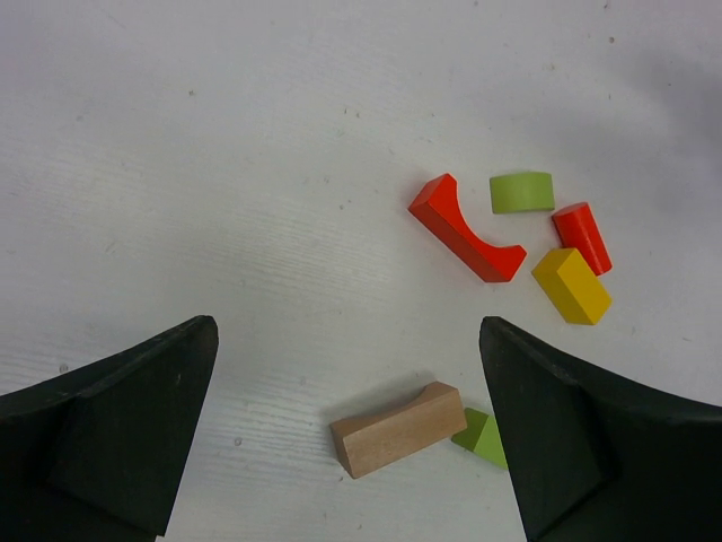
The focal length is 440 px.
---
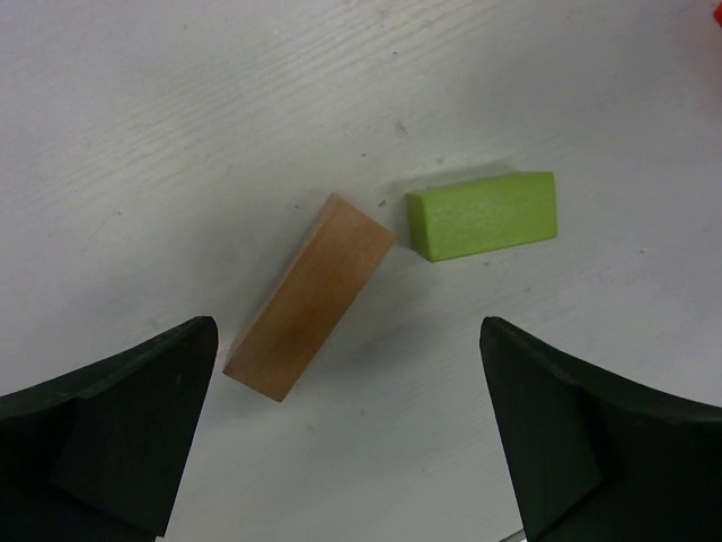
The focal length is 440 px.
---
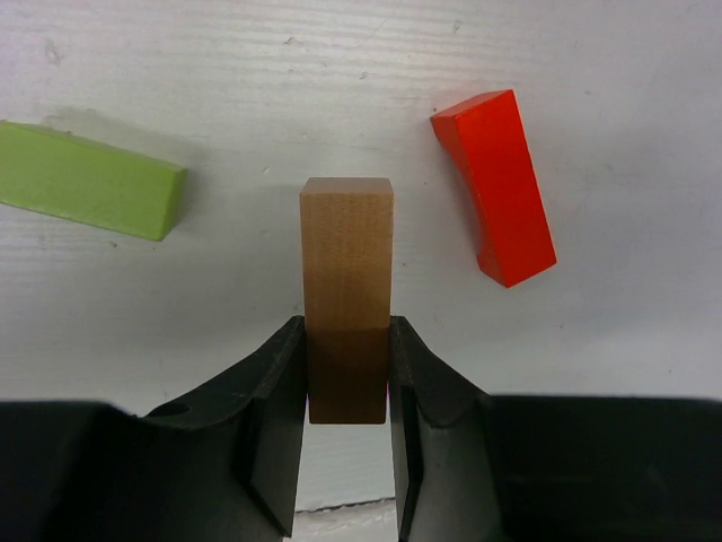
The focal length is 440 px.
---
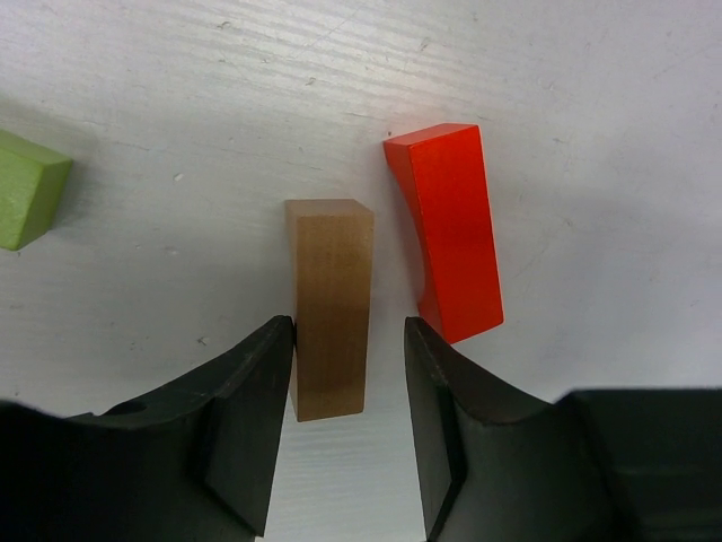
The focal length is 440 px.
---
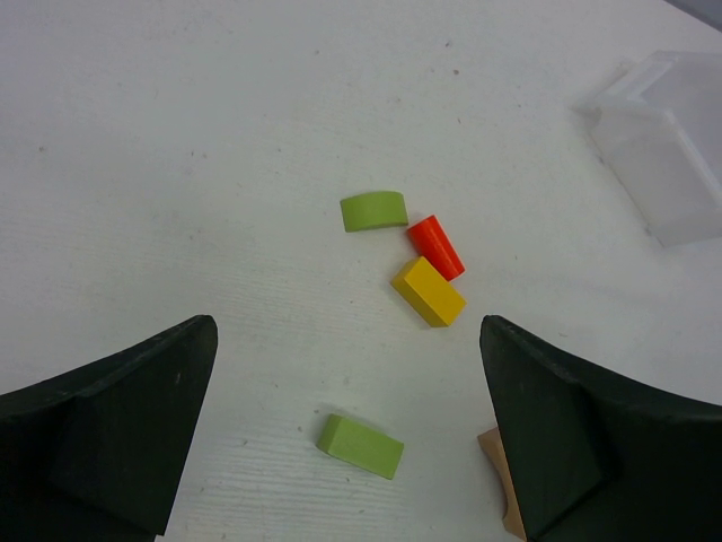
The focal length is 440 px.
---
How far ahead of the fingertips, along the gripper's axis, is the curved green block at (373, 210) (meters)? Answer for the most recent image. Roughly 0.172 meters.
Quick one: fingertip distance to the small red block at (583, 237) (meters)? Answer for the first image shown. Roughly 0.228 meters.
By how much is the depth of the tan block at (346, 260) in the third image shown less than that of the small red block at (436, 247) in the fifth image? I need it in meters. 0.205 meters.
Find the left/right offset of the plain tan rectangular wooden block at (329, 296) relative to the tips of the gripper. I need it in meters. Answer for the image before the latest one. Left 0.004 meters.
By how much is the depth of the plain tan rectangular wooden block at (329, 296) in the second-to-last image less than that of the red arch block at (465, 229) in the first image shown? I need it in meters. 0.121 meters.
